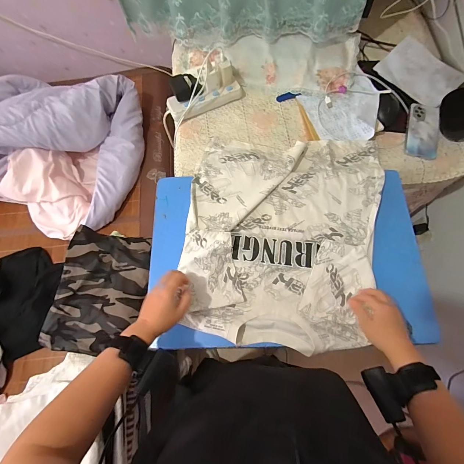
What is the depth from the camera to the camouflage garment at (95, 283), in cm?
72.3
